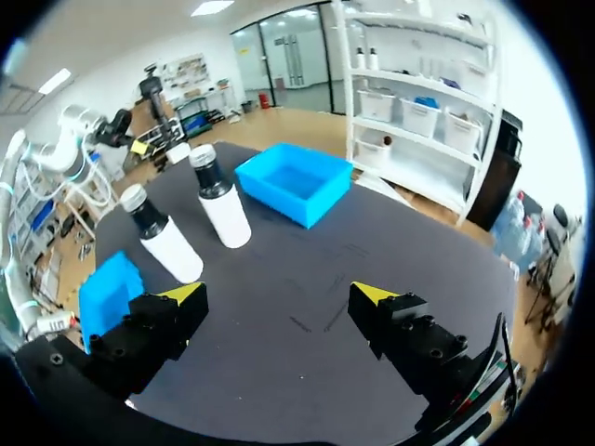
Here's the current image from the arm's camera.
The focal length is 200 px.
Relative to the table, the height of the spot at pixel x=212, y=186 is 14 cm.
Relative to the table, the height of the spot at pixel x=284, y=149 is 6 cm.
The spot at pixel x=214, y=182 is 15 cm above the table.
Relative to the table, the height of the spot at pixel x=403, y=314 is 22 cm.
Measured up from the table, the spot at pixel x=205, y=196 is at 13 cm.
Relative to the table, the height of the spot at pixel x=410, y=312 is 22 cm.
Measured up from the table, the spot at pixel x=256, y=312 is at 0 cm.
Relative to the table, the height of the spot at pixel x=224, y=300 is 0 cm.
